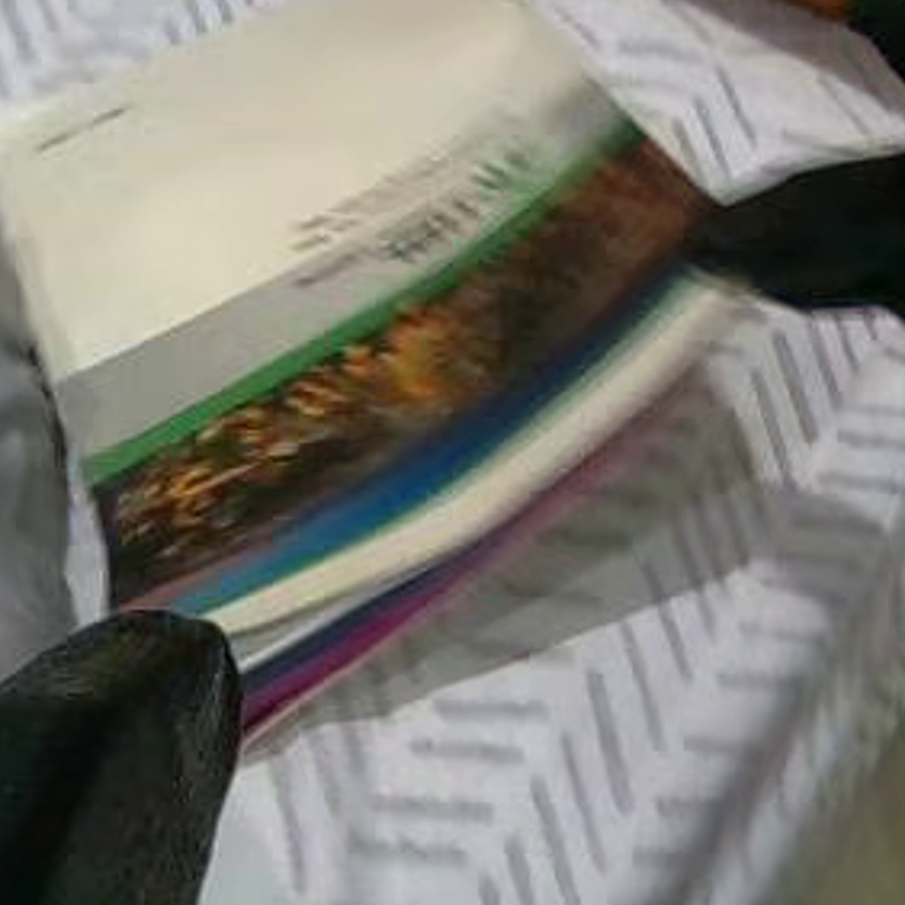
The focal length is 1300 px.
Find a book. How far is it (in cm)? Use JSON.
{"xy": [354, 274], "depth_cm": 42.1}
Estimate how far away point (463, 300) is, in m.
0.412
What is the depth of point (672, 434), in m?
0.435
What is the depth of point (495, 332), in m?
0.405
